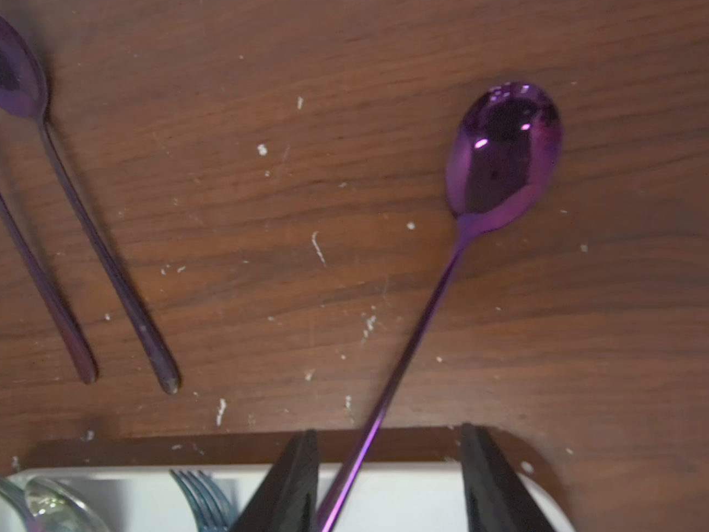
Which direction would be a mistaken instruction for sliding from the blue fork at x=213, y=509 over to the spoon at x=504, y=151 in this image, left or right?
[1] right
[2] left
[2]
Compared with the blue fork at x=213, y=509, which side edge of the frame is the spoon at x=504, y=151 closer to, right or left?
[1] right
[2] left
[1]
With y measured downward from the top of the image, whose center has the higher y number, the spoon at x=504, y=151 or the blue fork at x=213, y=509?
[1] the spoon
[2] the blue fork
[2]
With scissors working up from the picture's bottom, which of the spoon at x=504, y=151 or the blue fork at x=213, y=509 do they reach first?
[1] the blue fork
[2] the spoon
[1]
